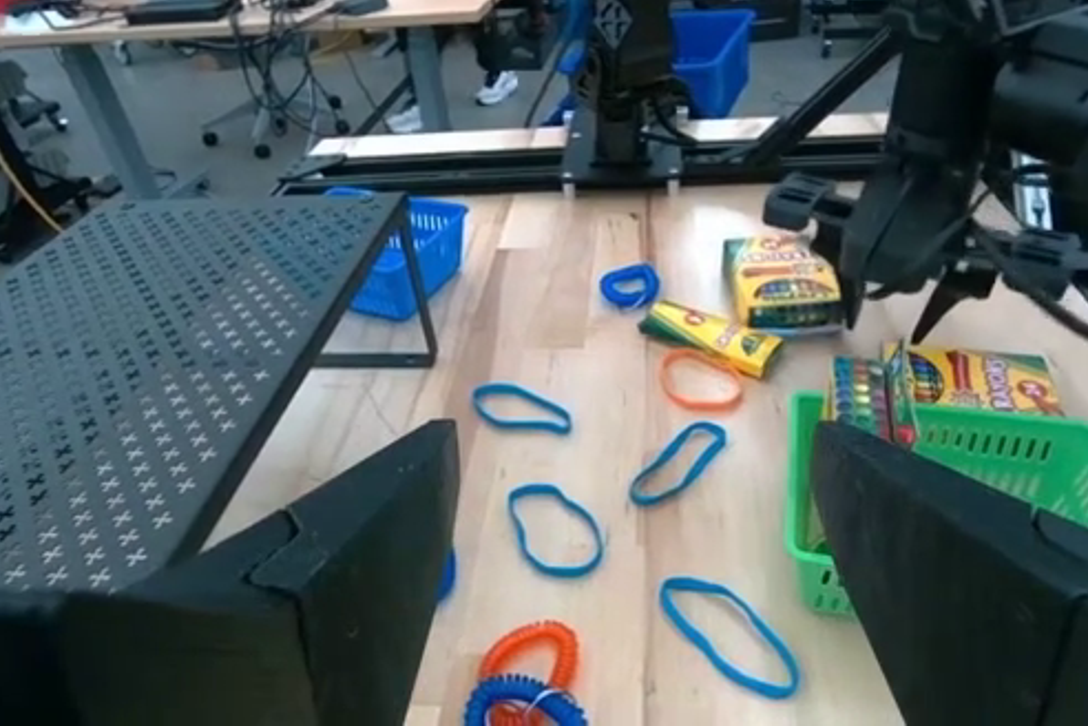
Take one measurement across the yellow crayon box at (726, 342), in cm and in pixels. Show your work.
Physical span ≈ 9.6 cm
Edges: (648, 313), (771, 359)
Apparent span = sqrt((771 - 648)^2 + (359 - 313)^2) = 131 px
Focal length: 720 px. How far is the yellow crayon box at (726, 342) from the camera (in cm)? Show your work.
Distance = focal length * physical span / apparent span = 720 * 9.6 / 131 = 52.8 cm
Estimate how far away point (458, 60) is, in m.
3.514
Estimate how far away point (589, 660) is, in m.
0.343
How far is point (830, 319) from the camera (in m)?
0.526
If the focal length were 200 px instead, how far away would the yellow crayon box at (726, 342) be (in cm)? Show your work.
Distance = focal length * physical span / apparent span = 200 * 9.6 / 131 = 14.7 cm
